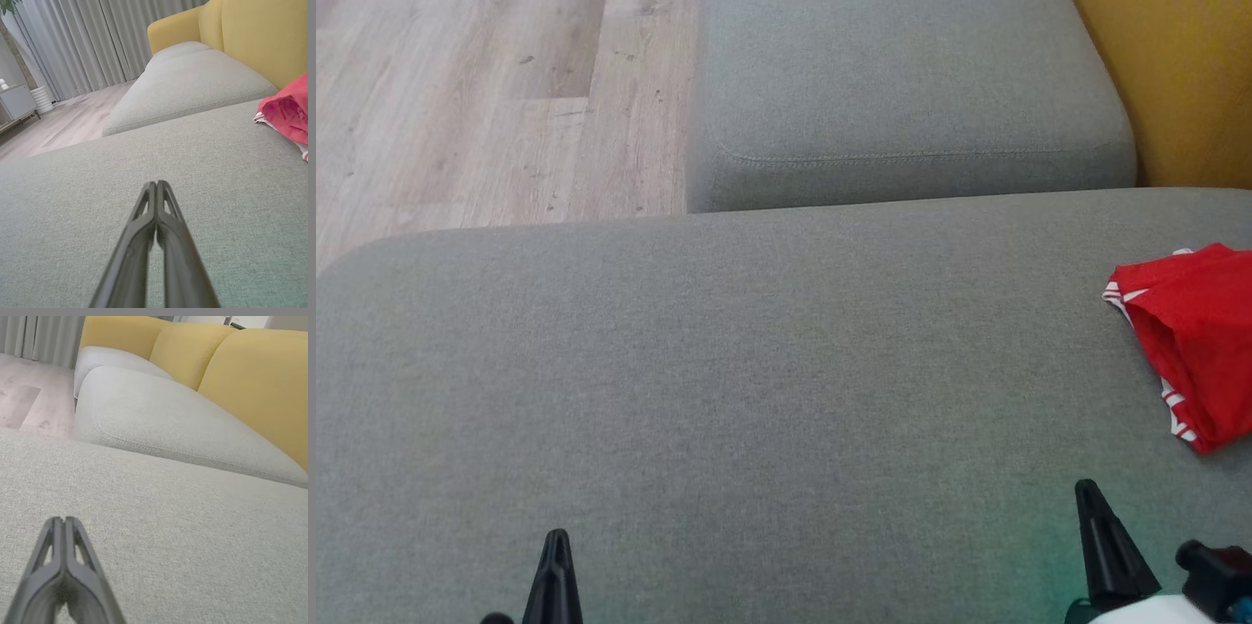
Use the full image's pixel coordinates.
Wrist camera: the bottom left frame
<question>Depth to the spot at pixel (74, 355), please. (Unit: m)</question>
<answer>About 3.43 metres.</answer>
<question>Along the optical axis, what's the offset from the spot at pixel (267, 585) to the spot at pixel (1, 409)? (Unit: m)</question>
<answer>That's about 1.29 metres.</answer>
<question>Need depth of the spot at pixel (81, 468) from the camera. (Unit: m)</question>
<answer>The depth is 0.35 metres.</answer>
<question>How far does the spot at pixel (284, 370) lie from the point of view of this shot? (Unit: m)</question>
<answer>Somewhere near 1.15 metres.</answer>
<question>What distance separates the spot at pixel (38, 327) from the camera? (Unit: m)</question>
<answer>I'd say 3.23 metres.</answer>
<question>i need the depth for the spot at pixel (233, 356)
(Unit: m)</question>
<answer>Its depth is about 1.50 metres.</answer>
